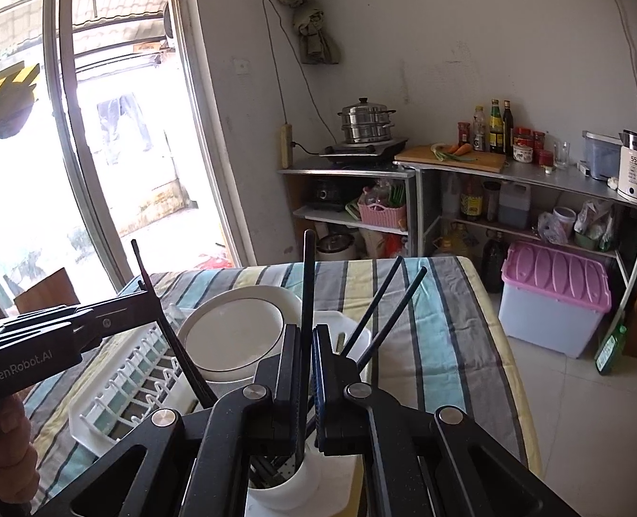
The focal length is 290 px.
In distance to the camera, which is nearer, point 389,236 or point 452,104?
point 452,104

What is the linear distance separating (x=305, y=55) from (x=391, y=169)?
93.3 cm

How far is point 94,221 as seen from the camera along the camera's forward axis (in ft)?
3.13

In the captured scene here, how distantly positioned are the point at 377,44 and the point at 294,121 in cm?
66.5

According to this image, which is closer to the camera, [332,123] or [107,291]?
[107,291]

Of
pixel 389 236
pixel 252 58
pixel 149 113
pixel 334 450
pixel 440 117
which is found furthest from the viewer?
pixel 149 113

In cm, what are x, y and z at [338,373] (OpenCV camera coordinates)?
(0.7, 3.8, 9.0)

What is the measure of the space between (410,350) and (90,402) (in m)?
0.45

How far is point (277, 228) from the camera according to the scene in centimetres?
160.8

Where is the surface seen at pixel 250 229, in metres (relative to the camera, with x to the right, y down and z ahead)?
(-0.348, -0.152, 1.481)

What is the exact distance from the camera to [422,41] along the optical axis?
1.12 metres

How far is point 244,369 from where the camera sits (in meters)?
0.26

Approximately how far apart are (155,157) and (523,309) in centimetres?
327.7

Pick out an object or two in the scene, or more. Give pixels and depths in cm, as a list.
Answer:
- white utensil cup (286,488): 16.1 cm
- drying rack (115,398): 28.6 cm
- black chopstick (307,303): 11.9 cm
- plate (234,336): 32.8 cm

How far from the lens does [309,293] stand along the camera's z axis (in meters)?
0.12

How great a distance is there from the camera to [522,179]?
0.81 meters

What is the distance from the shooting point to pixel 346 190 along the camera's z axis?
1498 mm

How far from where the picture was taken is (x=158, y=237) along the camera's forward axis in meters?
2.84
